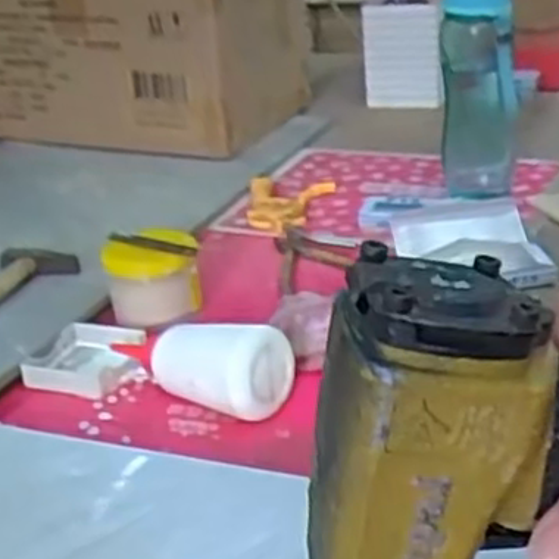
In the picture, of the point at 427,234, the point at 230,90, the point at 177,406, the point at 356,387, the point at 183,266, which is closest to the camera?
the point at 356,387

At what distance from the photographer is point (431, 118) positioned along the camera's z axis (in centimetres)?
140.4

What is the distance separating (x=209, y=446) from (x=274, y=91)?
2.488 feet

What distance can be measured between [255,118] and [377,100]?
203 mm

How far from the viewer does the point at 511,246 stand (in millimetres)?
870

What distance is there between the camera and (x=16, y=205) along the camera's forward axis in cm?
104.7

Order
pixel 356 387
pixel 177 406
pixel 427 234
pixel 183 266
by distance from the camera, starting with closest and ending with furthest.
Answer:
pixel 356 387 < pixel 177 406 < pixel 183 266 < pixel 427 234

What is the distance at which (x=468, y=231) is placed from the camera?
885mm

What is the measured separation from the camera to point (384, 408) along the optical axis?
25.6 cm

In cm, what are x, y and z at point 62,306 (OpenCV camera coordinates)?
(-18.4, 2.3, 83.5)

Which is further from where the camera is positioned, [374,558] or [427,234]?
[427,234]

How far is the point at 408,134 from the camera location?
1400 mm

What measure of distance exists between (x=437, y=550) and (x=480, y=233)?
2.076 feet

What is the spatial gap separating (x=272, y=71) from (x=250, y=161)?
0.677 feet

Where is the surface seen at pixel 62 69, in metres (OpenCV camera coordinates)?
(-0.270, -0.261, 1.218)

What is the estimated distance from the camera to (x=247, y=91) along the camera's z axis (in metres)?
1.284

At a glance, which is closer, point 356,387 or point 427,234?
point 356,387

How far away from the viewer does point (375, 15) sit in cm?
134.7

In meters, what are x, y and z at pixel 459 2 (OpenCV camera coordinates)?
(0.173, -0.267, 0.917)

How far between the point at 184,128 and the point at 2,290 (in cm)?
43.0

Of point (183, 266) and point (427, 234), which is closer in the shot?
point (183, 266)

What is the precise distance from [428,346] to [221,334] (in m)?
0.434

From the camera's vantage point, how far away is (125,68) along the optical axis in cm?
117.2
